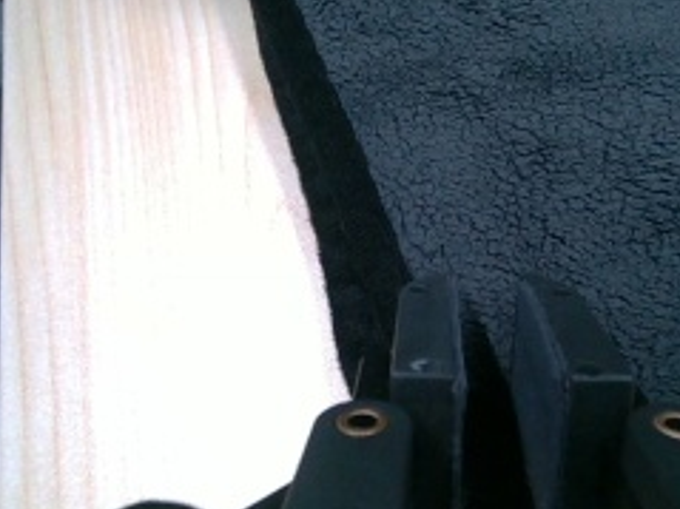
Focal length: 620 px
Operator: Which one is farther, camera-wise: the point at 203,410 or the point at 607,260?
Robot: point at 203,410
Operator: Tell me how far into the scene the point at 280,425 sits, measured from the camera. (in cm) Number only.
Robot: 12.4
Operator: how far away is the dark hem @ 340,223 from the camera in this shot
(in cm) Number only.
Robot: 12.7
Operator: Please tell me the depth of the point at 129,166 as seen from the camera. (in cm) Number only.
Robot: 16.7
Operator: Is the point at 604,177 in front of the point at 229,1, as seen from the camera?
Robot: Yes.
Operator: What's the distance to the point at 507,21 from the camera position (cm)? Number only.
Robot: 16.1
